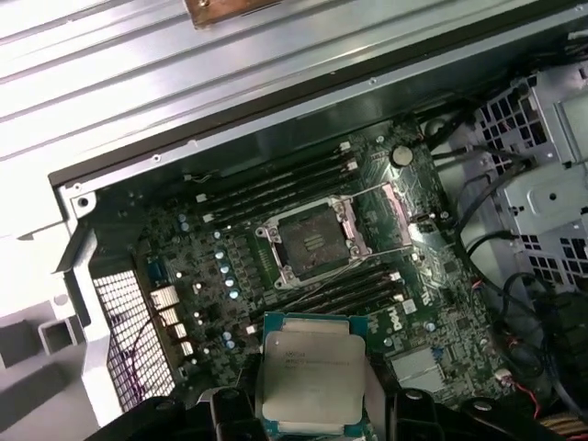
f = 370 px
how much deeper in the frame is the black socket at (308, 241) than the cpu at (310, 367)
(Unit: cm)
21.2

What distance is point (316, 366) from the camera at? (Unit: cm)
15.3

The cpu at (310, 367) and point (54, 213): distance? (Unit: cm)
17.3

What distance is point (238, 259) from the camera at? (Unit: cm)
36.5

